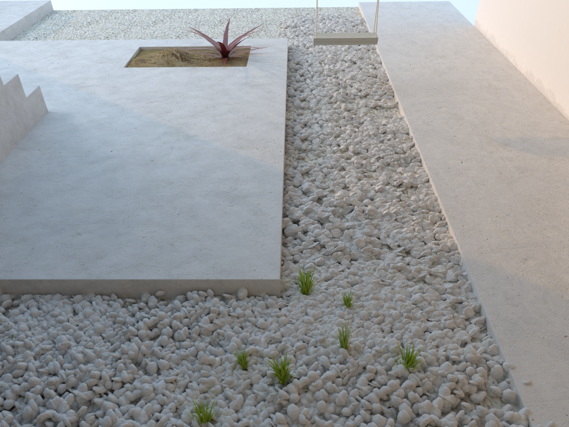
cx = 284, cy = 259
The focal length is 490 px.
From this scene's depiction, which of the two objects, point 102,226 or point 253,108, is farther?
point 253,108

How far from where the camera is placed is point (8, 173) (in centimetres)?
275

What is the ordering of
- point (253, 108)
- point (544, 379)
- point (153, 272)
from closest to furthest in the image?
point (544, 379), point (153, 272), point (253, 108)

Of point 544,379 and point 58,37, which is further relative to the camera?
point 58,37

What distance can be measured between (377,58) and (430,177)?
2.12 meters

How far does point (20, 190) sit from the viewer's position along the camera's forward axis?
8.55 feet

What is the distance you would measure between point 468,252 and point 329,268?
646 millimetres

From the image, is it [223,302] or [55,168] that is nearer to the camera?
[223,302]

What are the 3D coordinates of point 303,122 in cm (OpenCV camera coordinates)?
(13, -95, 340)

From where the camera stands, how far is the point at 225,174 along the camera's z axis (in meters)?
2.71

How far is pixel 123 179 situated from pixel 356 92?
2.02 meters

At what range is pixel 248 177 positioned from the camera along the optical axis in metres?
2.68

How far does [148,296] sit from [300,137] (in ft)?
5.34

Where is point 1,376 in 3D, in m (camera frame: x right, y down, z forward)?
(-1.02, 0.42, 1.78)

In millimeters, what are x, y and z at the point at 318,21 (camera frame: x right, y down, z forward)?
(367, -2593, 5350)

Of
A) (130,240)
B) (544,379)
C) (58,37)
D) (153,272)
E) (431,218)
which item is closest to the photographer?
(544,379)

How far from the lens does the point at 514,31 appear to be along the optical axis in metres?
4.11

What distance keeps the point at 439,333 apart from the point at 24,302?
1720mm

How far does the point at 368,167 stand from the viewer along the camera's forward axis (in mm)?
2930

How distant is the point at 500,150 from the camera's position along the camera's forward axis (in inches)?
118

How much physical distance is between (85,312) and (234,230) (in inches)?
29.3

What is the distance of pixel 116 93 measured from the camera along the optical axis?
3.64 m

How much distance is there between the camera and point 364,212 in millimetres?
2559
